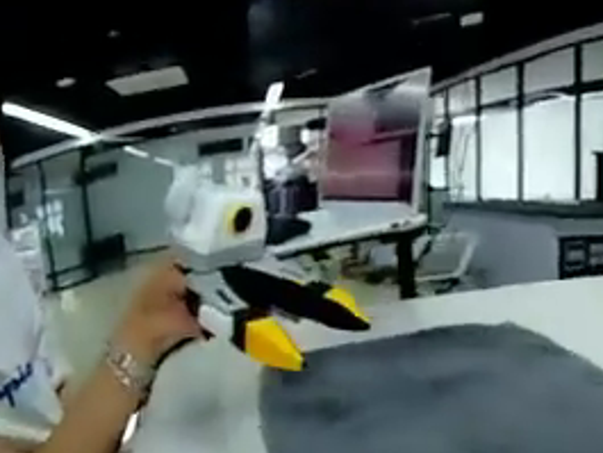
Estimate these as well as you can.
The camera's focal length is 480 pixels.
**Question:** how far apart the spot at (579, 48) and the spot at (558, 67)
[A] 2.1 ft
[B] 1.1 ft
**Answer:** B

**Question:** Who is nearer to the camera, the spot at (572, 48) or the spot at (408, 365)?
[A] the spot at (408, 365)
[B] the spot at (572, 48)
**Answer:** A

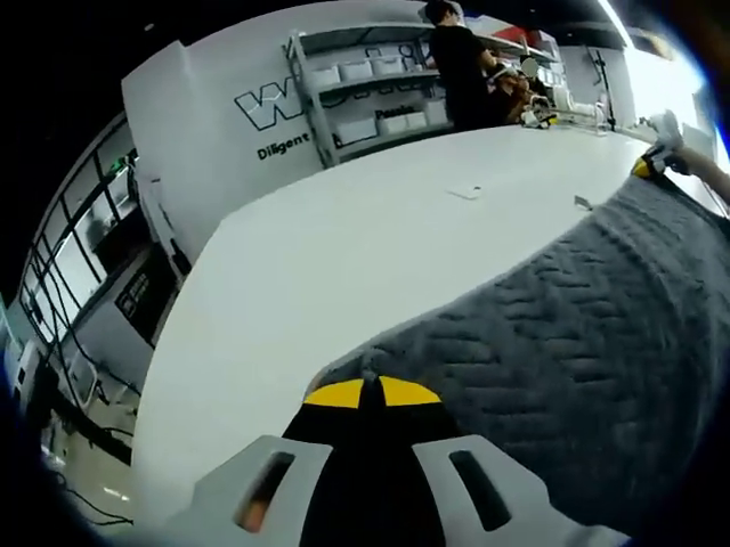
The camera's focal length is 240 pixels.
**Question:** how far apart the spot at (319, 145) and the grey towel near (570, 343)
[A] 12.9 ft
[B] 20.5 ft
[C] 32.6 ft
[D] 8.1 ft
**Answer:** D

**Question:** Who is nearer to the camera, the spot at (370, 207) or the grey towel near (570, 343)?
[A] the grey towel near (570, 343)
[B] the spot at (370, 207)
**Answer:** A

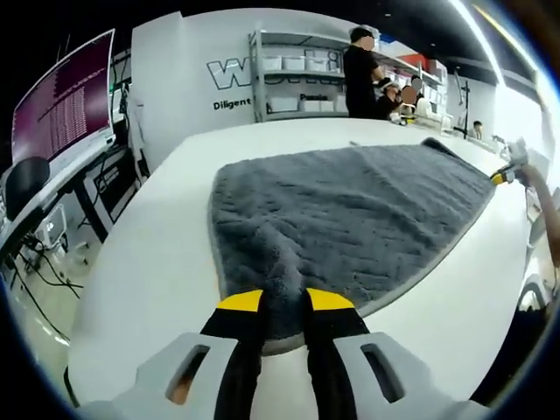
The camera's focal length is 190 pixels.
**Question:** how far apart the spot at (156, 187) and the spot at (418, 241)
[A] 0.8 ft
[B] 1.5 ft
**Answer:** B

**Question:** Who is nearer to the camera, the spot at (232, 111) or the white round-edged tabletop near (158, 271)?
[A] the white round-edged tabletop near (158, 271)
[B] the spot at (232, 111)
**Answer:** A

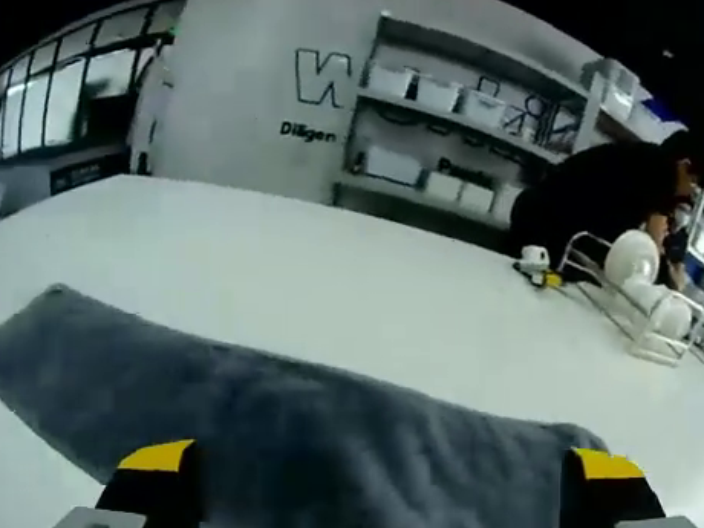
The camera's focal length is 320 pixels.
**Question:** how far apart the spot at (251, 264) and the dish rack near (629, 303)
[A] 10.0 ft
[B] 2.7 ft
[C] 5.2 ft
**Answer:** B

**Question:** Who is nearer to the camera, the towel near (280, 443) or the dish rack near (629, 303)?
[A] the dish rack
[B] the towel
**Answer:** B

